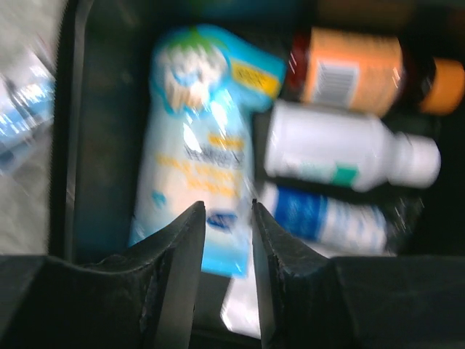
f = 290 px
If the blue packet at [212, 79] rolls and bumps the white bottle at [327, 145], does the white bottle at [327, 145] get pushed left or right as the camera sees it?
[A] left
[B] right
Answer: B
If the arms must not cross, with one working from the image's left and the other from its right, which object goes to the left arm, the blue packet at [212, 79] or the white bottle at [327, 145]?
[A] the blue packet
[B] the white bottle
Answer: A
